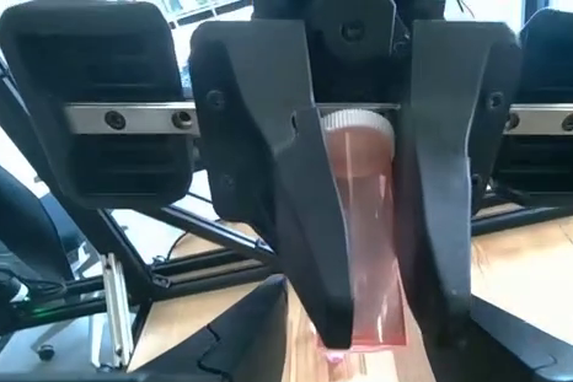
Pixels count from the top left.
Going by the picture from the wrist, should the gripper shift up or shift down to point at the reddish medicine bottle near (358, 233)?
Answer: Up.
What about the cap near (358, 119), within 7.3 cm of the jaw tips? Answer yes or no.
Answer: Yes.
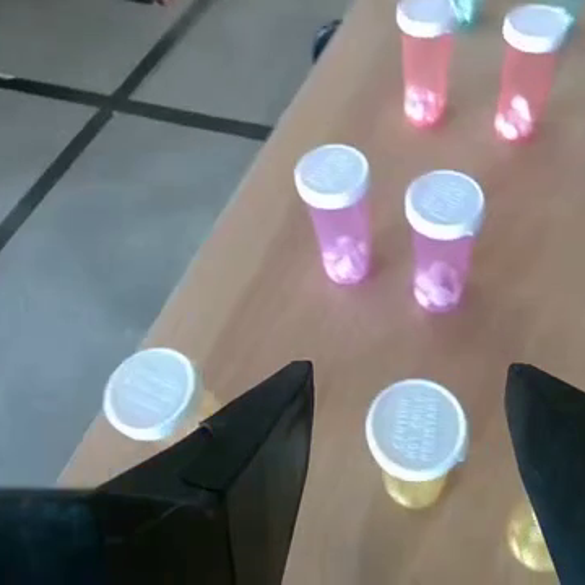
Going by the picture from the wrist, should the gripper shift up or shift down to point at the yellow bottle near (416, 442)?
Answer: Down.
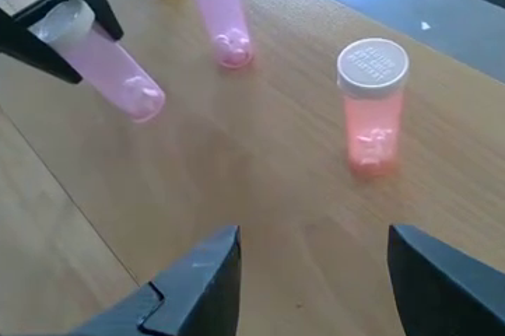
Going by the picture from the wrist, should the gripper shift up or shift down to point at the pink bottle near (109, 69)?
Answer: Up.
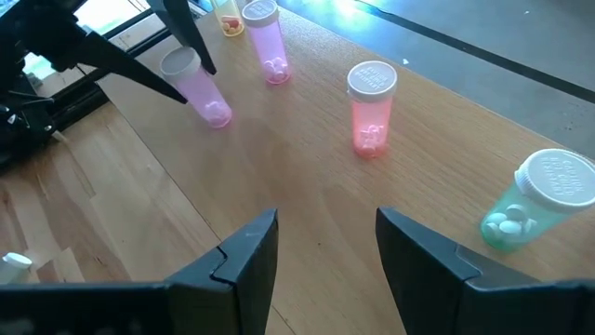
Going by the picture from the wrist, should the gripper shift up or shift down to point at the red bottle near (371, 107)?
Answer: Up.
